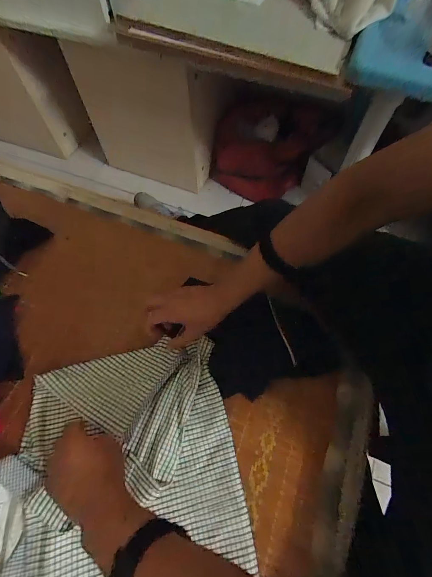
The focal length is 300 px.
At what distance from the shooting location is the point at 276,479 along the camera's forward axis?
48.2cm

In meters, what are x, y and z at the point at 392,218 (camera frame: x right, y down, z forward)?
(0.233, -0.093, 0.382)

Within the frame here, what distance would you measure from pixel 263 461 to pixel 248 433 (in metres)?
0.05

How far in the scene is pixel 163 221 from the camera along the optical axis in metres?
0.73

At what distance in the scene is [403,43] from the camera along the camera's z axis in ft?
1.76

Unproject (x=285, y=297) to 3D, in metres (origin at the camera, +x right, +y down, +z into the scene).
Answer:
(0.130, 0.015, 0.551)

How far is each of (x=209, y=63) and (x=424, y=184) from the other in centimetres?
52.8

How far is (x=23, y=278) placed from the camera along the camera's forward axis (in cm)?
62.1

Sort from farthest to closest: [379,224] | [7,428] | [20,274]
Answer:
1. [20,274]
2. [7,428]
3. [379,224]

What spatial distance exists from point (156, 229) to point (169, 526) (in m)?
0.55

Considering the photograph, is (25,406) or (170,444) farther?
(25,406)

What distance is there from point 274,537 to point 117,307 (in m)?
0.46

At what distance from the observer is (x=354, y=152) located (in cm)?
72.0

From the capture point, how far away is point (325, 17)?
23.08 inches

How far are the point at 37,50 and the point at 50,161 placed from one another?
1.430ft

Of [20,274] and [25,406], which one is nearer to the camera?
[25,406]

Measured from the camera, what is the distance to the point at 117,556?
280 millimetres

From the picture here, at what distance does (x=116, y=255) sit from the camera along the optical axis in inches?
25.25

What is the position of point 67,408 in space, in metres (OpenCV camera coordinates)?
(-0.256, 0.206, 0.526)

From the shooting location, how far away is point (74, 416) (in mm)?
522

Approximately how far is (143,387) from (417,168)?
1.686ft

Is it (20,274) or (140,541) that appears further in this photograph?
(20,274)

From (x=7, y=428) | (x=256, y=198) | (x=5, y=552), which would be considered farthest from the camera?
(x=256, y=198)
